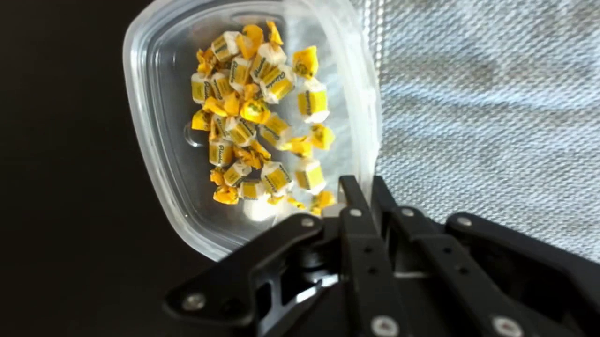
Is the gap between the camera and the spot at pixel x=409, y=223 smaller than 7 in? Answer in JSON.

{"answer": true}

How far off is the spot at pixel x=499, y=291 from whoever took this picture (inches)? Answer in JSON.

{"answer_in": 3.1}

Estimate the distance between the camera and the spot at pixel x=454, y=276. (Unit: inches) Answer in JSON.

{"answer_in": 3.4}

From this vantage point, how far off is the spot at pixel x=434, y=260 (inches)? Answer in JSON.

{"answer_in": 3.7}

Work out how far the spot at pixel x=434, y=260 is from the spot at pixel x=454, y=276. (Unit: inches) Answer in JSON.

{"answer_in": 0.3}

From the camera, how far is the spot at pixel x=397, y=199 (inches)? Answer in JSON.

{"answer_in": 10.7}

